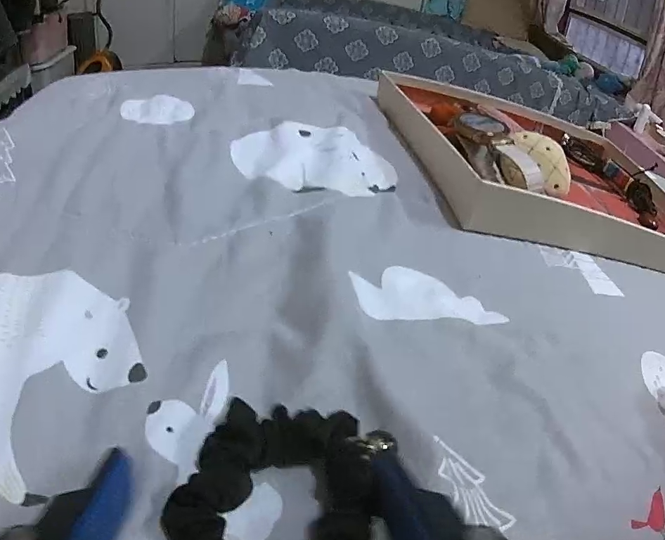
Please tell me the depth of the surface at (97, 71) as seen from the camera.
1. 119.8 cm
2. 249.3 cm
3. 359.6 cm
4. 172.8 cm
2
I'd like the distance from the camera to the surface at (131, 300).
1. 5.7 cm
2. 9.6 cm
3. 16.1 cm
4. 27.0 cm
3
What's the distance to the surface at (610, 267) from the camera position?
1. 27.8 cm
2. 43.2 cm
1
